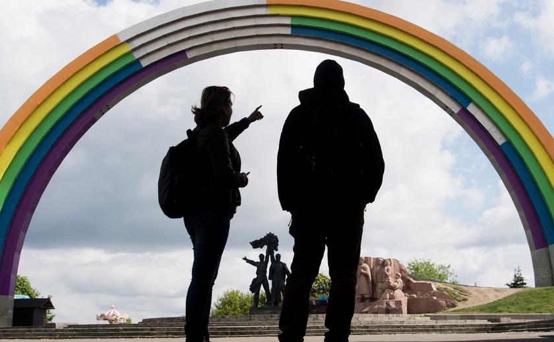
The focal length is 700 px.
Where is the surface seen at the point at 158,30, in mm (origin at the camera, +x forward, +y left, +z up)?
(26238, 4398, 5210)

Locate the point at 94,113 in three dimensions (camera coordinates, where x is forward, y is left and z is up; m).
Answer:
(26.01, 6.75, 2.11)

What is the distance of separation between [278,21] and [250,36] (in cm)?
121

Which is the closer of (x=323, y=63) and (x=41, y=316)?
(x=323, y=63)

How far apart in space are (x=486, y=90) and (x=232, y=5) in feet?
32.9

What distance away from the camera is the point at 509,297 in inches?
980

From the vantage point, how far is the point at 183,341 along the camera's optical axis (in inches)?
432

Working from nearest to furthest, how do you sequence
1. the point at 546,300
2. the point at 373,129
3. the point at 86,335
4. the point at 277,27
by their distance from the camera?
the point at 373,129, the point at 86,335, the point at 546,300, the point at 277,27

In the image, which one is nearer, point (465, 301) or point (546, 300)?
point (546, 300)

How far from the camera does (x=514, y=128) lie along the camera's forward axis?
85.0 feet

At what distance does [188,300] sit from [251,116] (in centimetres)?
139

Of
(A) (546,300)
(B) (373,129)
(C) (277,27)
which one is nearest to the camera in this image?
(B) (373,129)

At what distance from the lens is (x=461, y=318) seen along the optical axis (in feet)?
70.3

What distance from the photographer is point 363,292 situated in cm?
3080

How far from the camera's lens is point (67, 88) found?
83.4ft

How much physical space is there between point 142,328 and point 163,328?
0.70 m

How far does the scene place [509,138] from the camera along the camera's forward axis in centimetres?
2600

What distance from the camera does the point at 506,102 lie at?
2605 cm

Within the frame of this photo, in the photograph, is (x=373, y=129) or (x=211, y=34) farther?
(x=211, y=34)

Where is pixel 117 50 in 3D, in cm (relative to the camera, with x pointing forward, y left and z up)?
(2589, 586, 442)

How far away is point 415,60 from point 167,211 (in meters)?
23.0

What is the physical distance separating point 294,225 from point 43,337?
1440 cm

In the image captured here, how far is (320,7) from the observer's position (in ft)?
87.0
